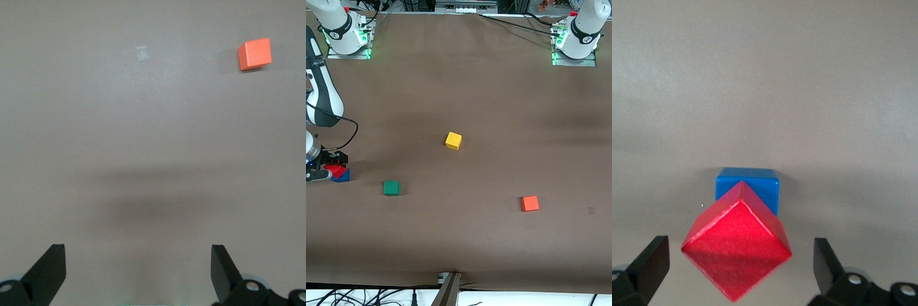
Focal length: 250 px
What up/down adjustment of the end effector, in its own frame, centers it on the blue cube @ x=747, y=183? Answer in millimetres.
33 up
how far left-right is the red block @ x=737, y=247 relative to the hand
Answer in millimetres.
3 left
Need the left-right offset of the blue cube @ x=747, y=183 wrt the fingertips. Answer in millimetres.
1 right
